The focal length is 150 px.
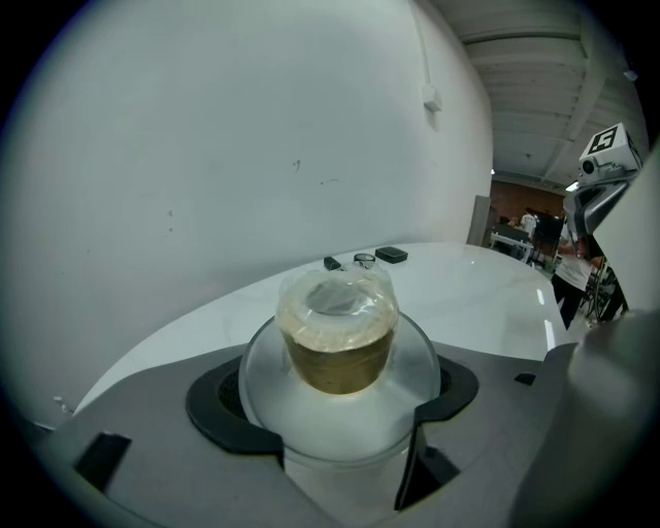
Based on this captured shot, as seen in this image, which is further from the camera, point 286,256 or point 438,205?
point 438,205

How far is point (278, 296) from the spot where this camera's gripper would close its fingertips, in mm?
157

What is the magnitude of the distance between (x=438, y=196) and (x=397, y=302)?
665mm

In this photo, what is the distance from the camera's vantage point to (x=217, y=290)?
0.272 metres

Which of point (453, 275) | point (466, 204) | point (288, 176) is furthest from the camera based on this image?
point (466, 204)

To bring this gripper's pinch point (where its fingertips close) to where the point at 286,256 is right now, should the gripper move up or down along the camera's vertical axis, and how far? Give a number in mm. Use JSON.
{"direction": "up", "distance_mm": 70}

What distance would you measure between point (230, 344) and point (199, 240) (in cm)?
19.6

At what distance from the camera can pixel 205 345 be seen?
143 mm

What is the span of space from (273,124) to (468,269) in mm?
565

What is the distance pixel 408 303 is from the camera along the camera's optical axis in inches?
8.99

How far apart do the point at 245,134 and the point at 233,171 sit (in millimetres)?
71

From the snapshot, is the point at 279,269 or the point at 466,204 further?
the point at 466,204

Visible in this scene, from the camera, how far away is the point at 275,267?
12.88 inches

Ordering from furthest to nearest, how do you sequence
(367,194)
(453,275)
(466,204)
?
(466,204) → (367,194) → (453,275)

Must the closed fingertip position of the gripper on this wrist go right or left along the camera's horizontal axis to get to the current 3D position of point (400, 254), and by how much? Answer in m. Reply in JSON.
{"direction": "right", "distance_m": 0.167}

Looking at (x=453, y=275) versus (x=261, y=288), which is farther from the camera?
(x=453, y=275)

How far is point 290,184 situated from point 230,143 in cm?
13.3

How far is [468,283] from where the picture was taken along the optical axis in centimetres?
28.1

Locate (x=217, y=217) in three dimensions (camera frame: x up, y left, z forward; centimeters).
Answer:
(8.3, 20.3, 23.3)

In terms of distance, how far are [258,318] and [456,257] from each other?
55.5 centimetres

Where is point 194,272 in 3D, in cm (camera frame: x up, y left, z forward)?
(-1.7, 26.0, 23.8)

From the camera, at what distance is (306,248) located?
35.3 cm

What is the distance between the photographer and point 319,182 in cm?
31.3

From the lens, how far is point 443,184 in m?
0.605

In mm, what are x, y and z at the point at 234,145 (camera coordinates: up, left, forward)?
(204, 168, 204)

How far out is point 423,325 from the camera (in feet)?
0.608

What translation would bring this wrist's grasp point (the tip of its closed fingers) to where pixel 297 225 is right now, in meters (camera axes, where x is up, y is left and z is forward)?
(0.136, 0.081, 0.212)
